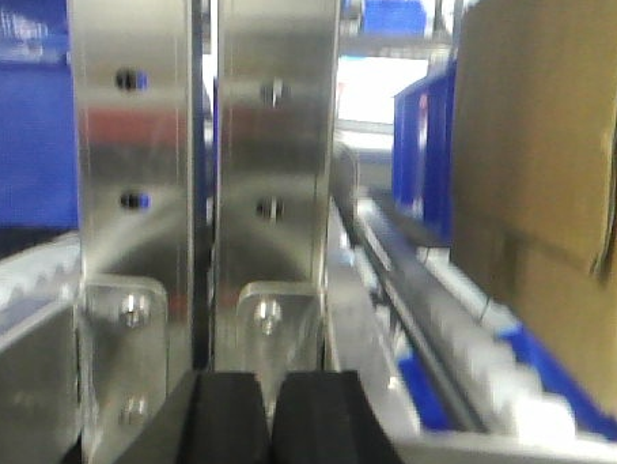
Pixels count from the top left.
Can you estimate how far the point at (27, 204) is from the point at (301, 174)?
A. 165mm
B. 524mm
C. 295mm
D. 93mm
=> B.
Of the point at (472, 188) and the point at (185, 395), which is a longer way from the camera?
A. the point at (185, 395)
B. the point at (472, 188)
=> B.
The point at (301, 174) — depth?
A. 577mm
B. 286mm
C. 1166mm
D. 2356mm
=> B.
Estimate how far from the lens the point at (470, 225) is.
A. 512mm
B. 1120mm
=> A.
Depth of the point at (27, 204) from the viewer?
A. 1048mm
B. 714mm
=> B.
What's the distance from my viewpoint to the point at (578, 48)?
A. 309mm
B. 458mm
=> A.
